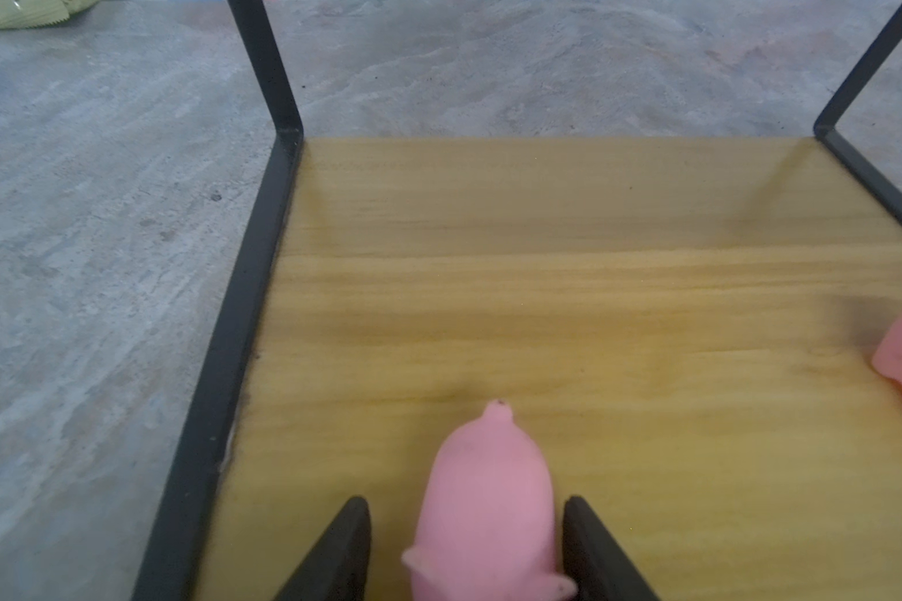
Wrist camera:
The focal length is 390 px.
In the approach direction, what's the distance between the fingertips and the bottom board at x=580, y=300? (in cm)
about 6.5 cm
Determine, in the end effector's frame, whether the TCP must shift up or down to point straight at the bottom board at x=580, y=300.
up
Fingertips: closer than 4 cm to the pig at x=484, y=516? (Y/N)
Y
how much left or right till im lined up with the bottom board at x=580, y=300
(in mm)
right: 43 mm
